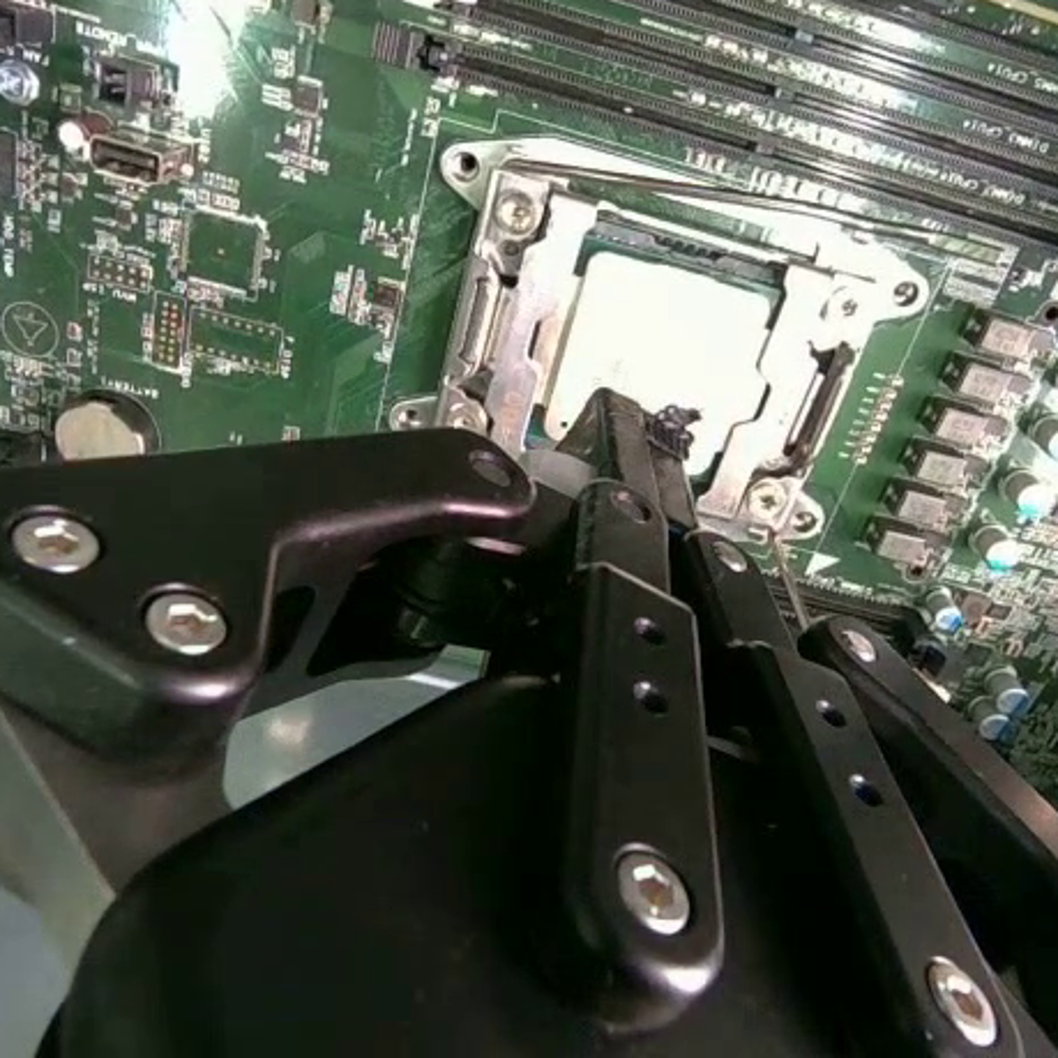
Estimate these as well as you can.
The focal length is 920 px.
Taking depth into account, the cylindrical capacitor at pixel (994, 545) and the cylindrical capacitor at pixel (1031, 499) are 1.3 centimeters apart.
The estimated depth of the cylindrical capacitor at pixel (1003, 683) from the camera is 22.8 centimeters.
